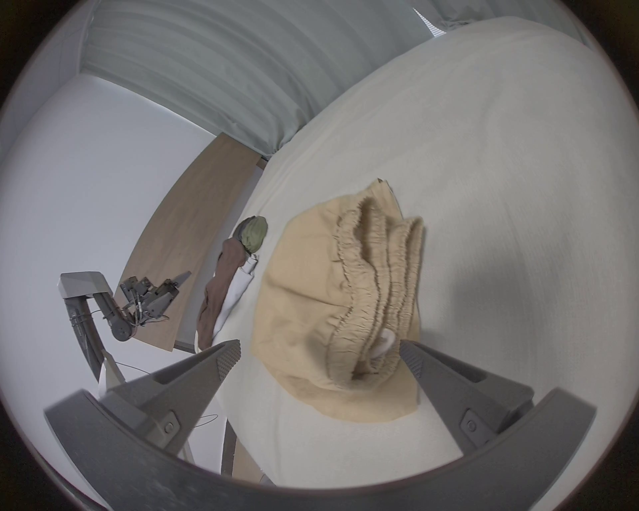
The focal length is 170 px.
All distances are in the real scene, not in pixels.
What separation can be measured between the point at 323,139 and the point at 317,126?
0.31 metres

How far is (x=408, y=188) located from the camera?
0.589 ft

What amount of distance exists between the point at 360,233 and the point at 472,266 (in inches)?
3.69

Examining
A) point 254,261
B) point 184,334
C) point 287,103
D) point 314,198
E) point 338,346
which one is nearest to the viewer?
point 338,346

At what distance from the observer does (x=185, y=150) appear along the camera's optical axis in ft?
2.99

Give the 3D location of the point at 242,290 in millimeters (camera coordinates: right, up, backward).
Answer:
(-205, -91, -440)

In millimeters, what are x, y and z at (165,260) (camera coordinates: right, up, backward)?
(-825, -20, -738)

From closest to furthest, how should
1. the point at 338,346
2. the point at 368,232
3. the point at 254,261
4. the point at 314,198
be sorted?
the point at 338,346, the point at 368,232, the point at 314,198, the point at 254,261

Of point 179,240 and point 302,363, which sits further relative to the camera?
point 179,240

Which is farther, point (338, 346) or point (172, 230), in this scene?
point (172, 230)

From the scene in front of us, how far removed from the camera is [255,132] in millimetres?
1102

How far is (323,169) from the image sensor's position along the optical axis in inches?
15.28

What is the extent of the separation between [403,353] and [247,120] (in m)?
1.52

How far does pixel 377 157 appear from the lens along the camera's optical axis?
249 mm

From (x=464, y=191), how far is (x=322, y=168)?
0.34m

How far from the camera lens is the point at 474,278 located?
0.327 feet

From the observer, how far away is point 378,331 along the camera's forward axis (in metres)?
0.12

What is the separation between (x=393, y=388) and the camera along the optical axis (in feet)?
0.34

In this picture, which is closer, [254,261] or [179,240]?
[254,261]

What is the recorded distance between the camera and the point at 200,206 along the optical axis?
3.015ft

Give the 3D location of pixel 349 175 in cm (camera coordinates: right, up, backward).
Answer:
(5.6, 14.5, -28.8)

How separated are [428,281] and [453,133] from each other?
190 millimetres

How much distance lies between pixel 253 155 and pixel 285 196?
1.03m
